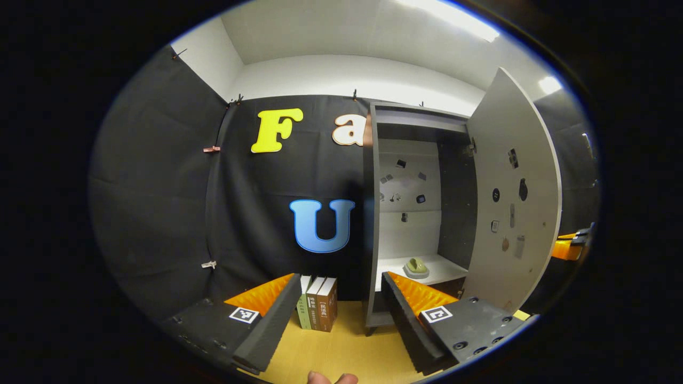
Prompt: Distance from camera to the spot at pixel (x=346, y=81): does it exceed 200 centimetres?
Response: No

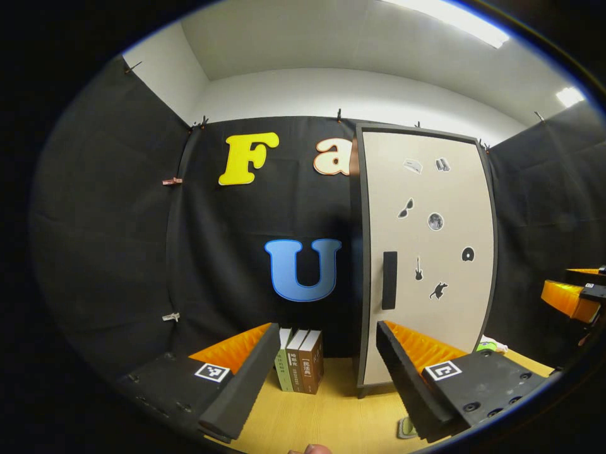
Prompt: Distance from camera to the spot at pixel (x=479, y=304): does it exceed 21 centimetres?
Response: Yes

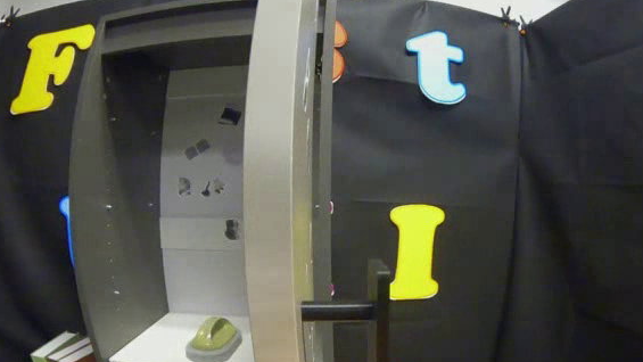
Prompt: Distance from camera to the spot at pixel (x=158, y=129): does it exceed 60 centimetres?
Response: Yes

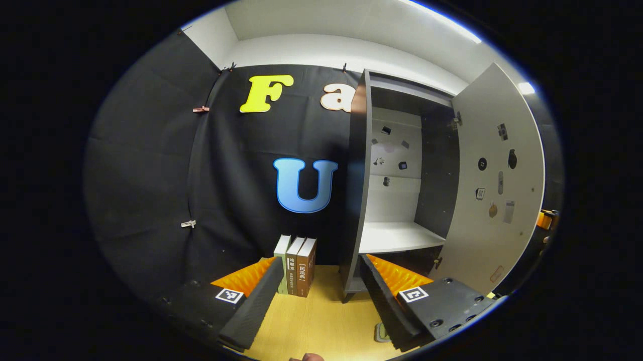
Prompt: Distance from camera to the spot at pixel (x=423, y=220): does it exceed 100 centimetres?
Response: No

